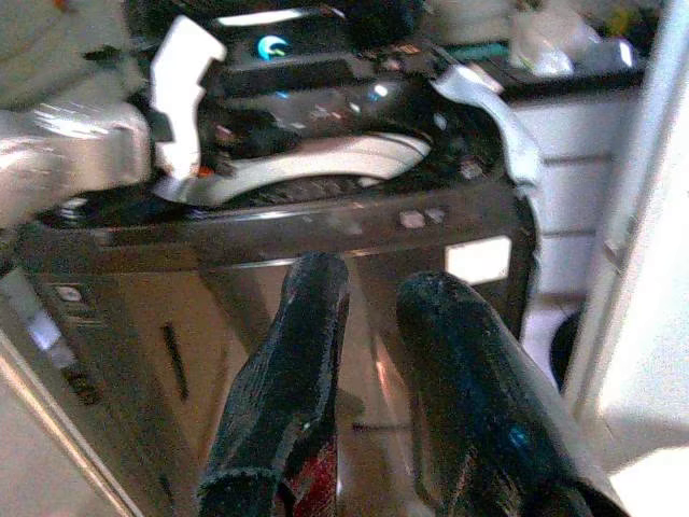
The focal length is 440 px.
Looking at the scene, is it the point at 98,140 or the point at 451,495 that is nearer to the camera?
the point at 451,495

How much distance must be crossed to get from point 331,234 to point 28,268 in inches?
12.78

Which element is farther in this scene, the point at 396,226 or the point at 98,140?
the point at 396,226

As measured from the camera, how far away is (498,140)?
44.4 cm

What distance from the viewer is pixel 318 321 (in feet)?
0.25

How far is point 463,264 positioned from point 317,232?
6.02 inches

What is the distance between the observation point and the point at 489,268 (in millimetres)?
451

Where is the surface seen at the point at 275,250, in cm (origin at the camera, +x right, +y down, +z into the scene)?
(-6.9, -0.3, 43.8)

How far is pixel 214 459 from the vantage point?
0.203ft

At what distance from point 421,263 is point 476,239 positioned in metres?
0.06

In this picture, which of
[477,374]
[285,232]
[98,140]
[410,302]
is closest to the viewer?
[477,374]

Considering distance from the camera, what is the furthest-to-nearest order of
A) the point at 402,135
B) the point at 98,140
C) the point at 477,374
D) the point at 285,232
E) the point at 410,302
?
1. the point at 402,135
2. the point at 285,232
3. the point at 98,140
4. the point at 410,302
5. the point at 477,374

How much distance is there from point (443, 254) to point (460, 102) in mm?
211

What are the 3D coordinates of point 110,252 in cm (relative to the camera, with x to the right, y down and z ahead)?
(-23.6, -0.1, 44.1)

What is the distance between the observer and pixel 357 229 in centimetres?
43.3

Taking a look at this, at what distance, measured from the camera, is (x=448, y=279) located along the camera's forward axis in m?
0.09

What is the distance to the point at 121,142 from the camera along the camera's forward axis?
0.31m

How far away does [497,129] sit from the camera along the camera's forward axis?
1.466 feet

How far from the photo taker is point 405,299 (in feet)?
0.32

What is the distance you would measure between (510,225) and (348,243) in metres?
0.16

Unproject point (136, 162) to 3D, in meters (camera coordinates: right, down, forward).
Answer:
(-0.162, -0.071, 0.339)

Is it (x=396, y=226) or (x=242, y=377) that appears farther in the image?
(x=396, y=226)
